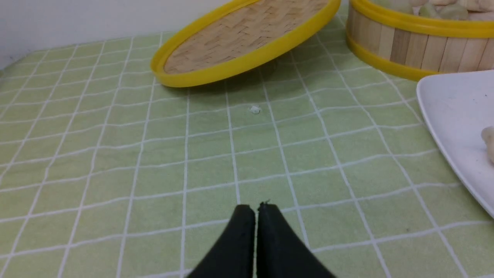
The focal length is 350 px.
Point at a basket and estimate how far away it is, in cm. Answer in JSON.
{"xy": [414, 46], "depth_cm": 37.8}
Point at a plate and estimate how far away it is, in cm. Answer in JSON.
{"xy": [455, 95], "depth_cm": 35.2}
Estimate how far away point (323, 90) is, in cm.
40.5
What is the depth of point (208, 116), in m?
0.397
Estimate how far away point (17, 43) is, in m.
0.588
